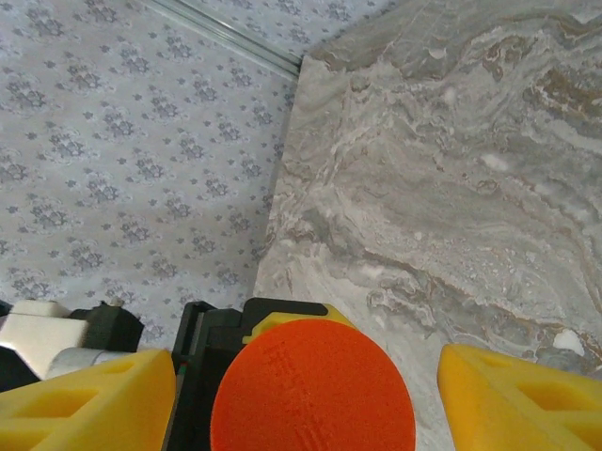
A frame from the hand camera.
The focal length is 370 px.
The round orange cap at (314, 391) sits 8.4 cm from the camera.
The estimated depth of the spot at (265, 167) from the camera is 79.3 cm.
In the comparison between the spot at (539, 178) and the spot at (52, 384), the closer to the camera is the spot at (52, 384).
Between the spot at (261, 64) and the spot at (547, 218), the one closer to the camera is the spot at (547, 218).
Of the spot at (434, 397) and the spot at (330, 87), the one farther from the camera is the spot at (330, 87).
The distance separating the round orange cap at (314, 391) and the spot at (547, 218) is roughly 32.8 cm.
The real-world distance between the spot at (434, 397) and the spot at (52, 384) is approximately 38.7 cm.
